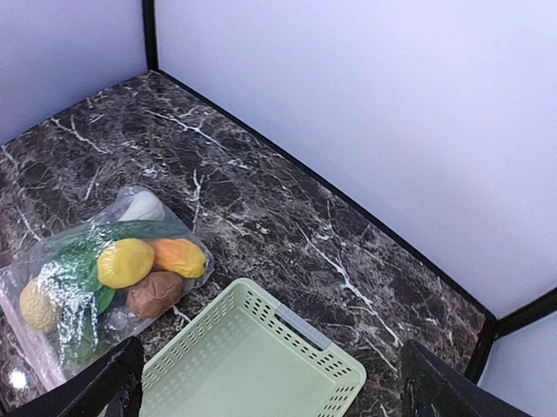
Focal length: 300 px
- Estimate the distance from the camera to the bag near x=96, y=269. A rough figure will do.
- 35 cm.
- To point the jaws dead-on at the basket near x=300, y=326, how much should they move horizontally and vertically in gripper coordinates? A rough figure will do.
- Shift 4 cm right and 19 cm down.
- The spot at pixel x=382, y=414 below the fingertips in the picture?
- Yes.
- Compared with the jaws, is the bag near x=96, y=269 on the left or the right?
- Should be left.
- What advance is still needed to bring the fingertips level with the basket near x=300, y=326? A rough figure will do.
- About 19 cm.
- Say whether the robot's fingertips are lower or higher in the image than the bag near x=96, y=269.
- The robot's fingertips are lower in the image.
